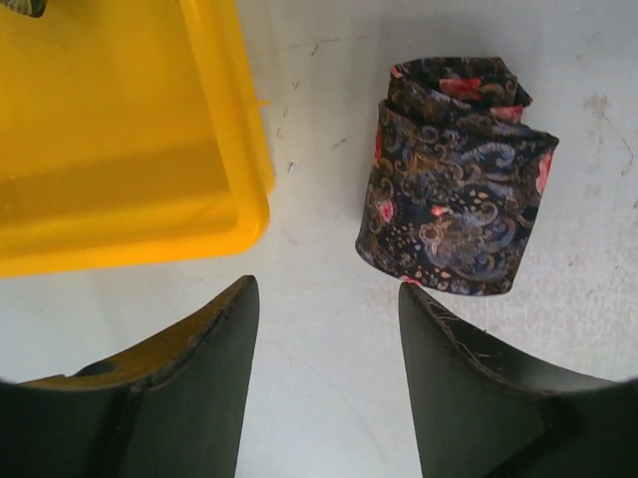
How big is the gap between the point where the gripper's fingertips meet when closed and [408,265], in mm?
56

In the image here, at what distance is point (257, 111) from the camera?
22.8cm

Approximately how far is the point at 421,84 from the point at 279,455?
0.28 metres

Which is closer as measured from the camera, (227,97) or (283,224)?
(227,97)

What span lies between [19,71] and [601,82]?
31.8cm

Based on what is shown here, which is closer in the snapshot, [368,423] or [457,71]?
[457,71]

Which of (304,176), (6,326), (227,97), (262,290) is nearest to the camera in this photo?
(227,97)

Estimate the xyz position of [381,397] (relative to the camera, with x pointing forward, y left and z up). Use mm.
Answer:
(279, -41, -104)

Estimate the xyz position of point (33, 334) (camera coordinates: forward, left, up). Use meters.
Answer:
(0.339, 0.223, -0.075)

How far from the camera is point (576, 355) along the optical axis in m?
0.24

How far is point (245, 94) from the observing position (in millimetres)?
213

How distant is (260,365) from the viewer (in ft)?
0.96

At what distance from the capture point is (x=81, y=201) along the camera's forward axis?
11.06 inches

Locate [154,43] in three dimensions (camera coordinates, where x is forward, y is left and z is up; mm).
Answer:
(235, 90, 107)

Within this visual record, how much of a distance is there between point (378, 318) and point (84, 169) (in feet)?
0.68

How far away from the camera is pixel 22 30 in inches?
9.89

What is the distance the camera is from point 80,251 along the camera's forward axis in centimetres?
21.7

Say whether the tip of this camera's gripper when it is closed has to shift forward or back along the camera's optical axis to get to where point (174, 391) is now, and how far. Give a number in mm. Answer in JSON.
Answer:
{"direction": "back", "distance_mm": 74}

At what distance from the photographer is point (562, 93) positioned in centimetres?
19.6

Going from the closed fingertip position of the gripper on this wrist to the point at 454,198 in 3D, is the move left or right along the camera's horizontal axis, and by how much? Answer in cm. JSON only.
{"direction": "right", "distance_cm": 5.3}

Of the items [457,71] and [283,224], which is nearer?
[457,71]

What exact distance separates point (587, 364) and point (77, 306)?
340mm

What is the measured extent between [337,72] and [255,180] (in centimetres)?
7.7

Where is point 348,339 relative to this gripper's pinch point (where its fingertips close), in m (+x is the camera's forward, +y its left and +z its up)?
(0.120, -0.017, -0.045)

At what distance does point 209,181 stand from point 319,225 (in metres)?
0.07

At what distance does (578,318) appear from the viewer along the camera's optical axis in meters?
0.23

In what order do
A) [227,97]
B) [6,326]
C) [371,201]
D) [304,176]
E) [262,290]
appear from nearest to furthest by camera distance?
[227,97] < [371,201] < [304,176] < [262,290] < [6,326]
